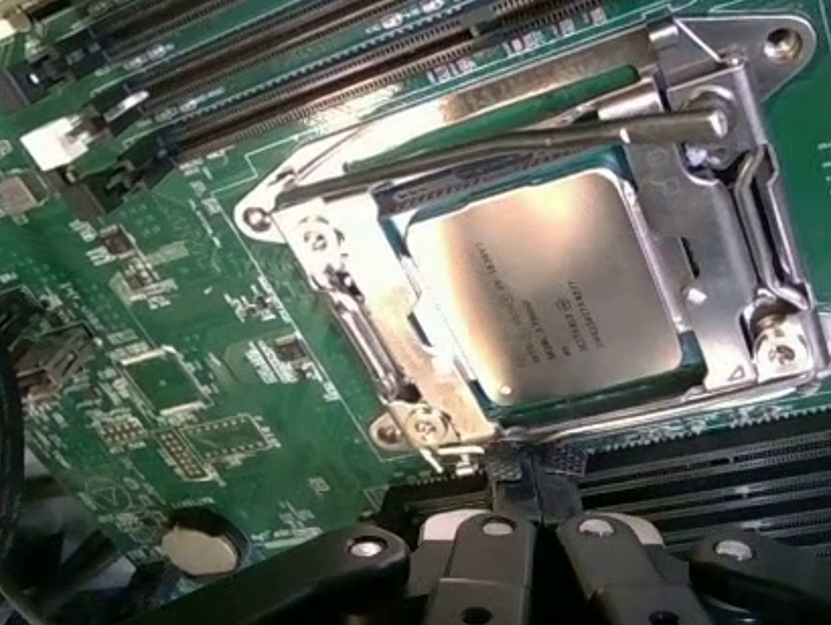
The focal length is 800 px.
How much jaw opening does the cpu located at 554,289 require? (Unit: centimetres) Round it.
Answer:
~4 centimetres.
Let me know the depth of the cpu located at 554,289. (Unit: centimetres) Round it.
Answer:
~14 centimetres.
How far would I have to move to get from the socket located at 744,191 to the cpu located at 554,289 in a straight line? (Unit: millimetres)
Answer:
~35 millimetres.
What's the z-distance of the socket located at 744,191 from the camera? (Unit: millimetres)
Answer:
~126 millimetres.
